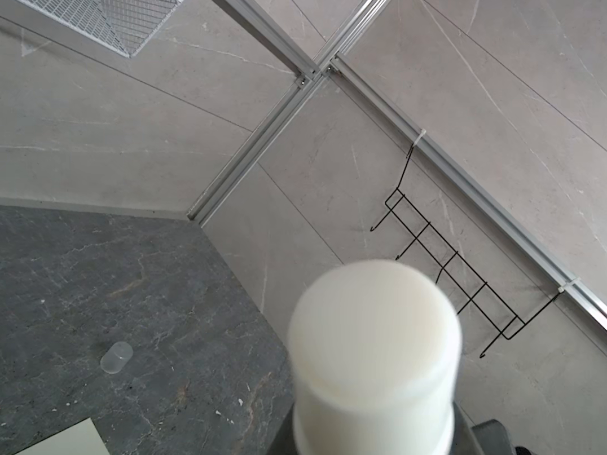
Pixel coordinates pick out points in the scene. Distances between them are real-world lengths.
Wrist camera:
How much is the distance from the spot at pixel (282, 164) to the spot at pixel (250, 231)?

~164 mm

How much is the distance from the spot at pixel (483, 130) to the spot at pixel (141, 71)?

~601 mm

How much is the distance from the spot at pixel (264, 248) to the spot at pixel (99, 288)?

~359 mm

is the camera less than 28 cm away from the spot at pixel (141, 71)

no

